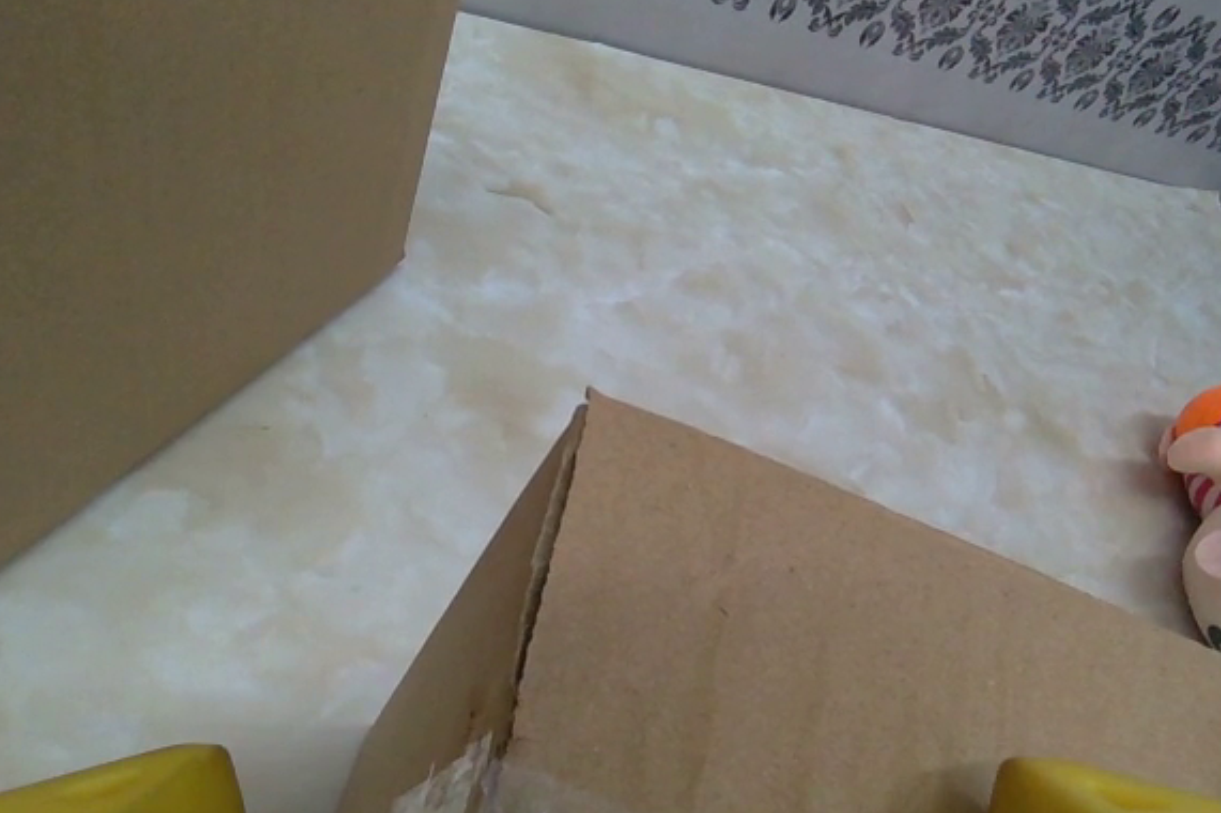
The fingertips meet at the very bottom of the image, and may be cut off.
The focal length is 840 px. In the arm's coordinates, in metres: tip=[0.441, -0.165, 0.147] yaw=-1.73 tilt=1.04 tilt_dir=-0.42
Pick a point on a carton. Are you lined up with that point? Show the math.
Carton: pixel (693, 741)
Spot straight below the gripper: (613, 793)
Gap right in the image ≈ 0.003 m
Gap up in the image ≈ 0.002 m
Image right, in the arm's axes = (cos(yaw), sin(yaw)) = (cos(-1.73), sin(-1.73)) = (-0.159, -0.987)
Image up, in the arm's axes = (-sin(yaw), cos(yaw)) = (0.987, -0.159)
Move = gap right * image right + gap up * image up = 0.003 * (-0.159, -0.987) + 0.002 * (0.987, -0.159) = (0.001, -0.003) m
Goal = tip + move = (0.441, -0.165) + (0.001, -0.003) = (0.442, -0.168) m
Length of the move = sqrt(0.001^2 + (-0.003)^2) = 0.003 m
Lined up (within 0.02 m)? 0.003 < 0.02, so yes
